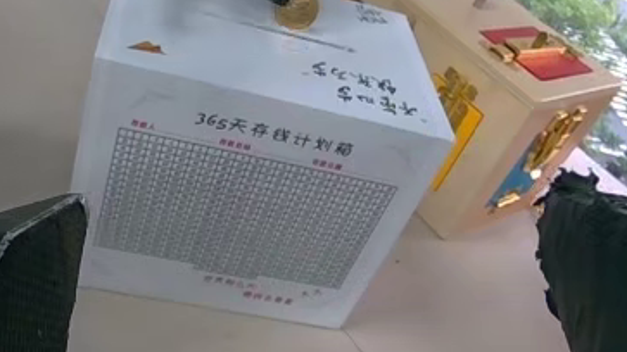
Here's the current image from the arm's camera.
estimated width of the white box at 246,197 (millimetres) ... 156
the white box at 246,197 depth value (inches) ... 12
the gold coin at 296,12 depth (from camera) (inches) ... 13
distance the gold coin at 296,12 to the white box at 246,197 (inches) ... 4
